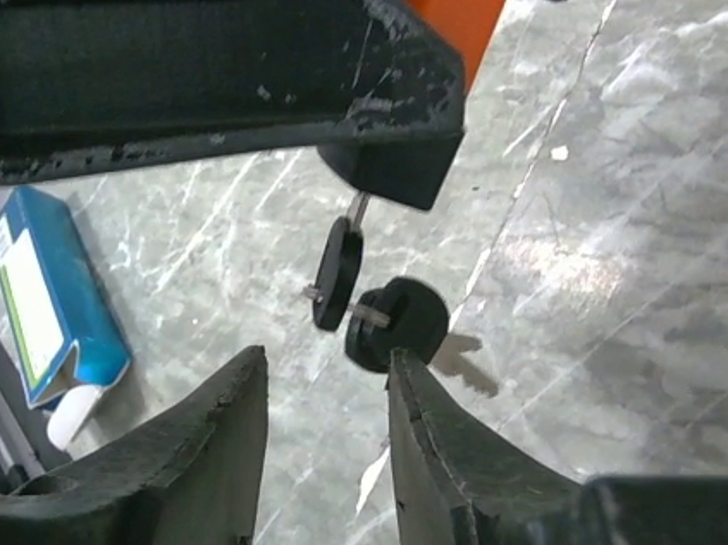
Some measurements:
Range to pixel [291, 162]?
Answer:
13.6 inches.
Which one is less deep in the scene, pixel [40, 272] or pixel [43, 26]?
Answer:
Pixel [43, 26].
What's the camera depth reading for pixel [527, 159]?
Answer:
9.9 inches.
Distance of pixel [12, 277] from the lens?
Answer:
17.3 inches.
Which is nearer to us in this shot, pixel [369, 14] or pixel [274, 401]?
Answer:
Pixel [369, 14].
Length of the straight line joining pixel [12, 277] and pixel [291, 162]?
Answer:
8.8 inches.
